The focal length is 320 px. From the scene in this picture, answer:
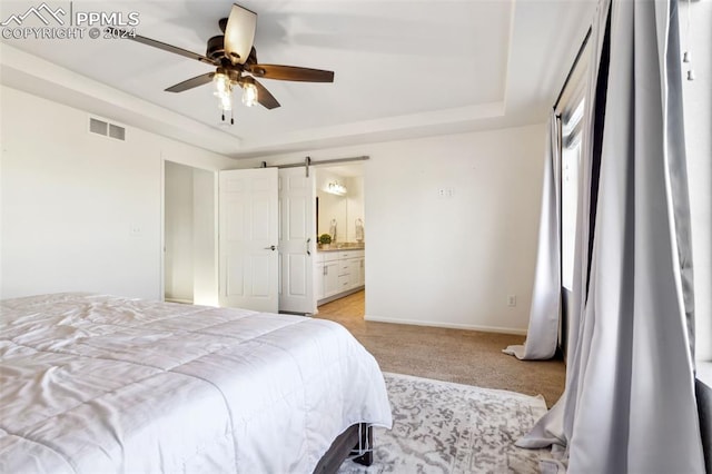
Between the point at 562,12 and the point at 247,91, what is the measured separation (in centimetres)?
188

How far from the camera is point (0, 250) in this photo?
2.57m

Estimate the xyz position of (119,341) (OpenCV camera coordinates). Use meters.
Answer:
(-0.85, 0.38, 1.17)

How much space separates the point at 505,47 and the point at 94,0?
2.64 meters

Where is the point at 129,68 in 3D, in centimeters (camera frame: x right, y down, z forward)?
(-182, -136, 261)

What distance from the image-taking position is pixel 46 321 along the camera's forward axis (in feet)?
4.75

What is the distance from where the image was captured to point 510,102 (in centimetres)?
297

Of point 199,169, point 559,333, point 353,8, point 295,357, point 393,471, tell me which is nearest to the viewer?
point 295,357

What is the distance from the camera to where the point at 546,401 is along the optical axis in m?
2.15

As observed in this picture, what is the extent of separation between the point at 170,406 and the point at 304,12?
83.8 inches

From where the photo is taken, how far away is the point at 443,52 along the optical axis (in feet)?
7.88

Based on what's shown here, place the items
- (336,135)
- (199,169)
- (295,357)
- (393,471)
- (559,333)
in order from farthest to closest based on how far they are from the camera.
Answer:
(199,169), (336,135), (559,333), (393,471), (295,357)

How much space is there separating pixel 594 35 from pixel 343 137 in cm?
283

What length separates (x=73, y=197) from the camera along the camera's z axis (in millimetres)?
3041

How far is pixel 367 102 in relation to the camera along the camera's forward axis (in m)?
3.28

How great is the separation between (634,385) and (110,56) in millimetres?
3519

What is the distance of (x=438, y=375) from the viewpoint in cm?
253

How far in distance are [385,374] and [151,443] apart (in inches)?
82.0

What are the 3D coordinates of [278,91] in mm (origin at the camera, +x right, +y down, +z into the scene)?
(-721, -1354, 3016)

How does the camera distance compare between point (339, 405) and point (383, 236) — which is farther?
point (383, 236)

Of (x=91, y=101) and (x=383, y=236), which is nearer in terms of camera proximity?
(x=91, y=101)

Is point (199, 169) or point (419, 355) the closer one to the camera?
point (419, 355)

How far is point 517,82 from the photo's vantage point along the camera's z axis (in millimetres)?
2594
